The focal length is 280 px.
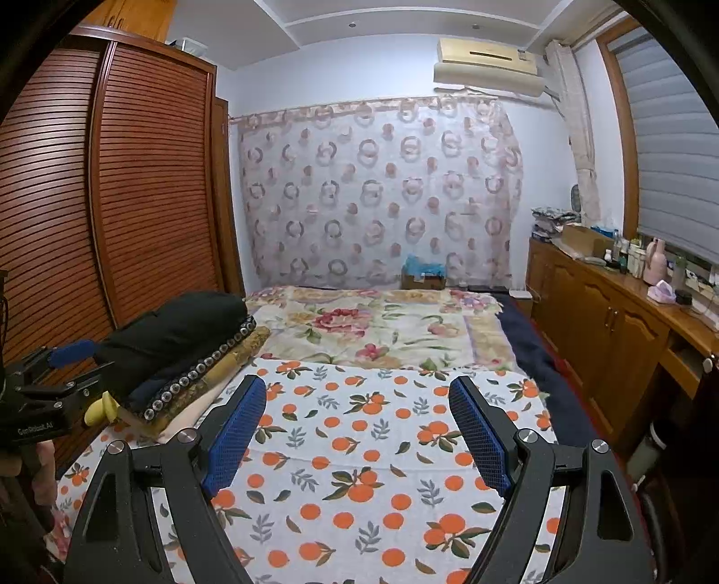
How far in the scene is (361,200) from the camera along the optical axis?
2.051 metres

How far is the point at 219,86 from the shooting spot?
1.623m

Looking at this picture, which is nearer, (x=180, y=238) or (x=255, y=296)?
(x=180, y=238)

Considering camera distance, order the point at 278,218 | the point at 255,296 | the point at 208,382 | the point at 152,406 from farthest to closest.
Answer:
1. the point at 278,218
2. the point at 255,296
3. the point at 208,382
4. the point at 152,406

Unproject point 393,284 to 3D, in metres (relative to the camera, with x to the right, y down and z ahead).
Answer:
(0.262, -0.160, 2.253)

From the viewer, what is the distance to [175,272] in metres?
1.035

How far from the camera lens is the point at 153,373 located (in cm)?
31.2

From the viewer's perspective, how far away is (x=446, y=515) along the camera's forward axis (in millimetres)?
219

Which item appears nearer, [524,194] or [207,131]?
[207,131]

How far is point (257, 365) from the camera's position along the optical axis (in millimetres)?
489

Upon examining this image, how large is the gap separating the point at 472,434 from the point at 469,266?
2.158 metres

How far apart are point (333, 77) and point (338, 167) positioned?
2.618ft

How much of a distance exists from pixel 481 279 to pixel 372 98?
1.651 m

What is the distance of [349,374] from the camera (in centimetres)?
45.7

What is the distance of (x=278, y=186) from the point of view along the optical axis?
2.088m

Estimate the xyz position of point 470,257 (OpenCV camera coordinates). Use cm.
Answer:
(84.2, -36.1, 203.7)

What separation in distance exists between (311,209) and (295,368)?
1.888m
